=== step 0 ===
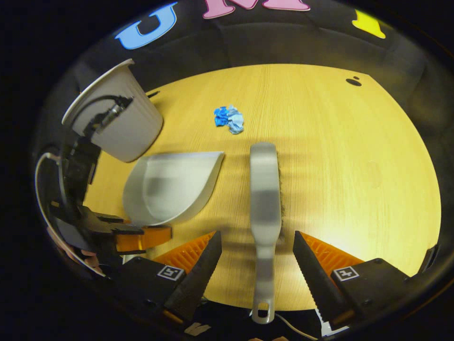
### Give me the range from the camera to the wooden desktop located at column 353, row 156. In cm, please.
19.1

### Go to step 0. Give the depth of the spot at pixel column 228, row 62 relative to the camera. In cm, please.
46.3

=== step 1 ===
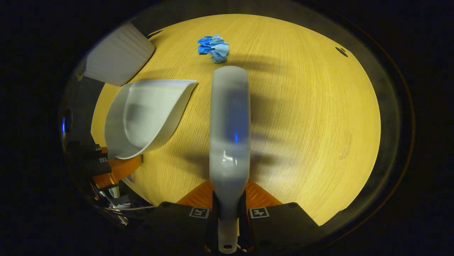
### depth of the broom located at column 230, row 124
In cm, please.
9.4

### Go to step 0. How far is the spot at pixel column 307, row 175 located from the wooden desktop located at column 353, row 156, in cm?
10.2

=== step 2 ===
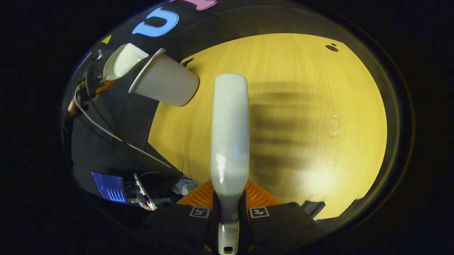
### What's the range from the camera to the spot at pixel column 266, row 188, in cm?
18.8

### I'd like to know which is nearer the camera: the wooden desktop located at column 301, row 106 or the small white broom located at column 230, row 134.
small white broom

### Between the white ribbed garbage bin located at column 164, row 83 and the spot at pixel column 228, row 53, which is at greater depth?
spot at pixel column 228, row 53

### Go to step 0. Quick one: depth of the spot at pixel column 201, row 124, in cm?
33.9

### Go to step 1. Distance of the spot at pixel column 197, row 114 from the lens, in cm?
15.7

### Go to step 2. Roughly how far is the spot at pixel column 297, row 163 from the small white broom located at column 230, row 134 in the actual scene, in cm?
15.6

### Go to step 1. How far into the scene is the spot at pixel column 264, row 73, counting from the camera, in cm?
14.5

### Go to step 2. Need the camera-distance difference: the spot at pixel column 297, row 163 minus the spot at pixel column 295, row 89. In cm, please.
-2.6

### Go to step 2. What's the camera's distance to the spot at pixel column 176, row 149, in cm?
36.8

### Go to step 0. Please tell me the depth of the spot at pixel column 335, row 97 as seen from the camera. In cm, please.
26.4

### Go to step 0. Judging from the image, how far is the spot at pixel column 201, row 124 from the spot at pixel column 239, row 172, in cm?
17.4

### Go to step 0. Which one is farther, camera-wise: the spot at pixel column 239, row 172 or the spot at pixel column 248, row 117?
spot at pixel column 248, row 117

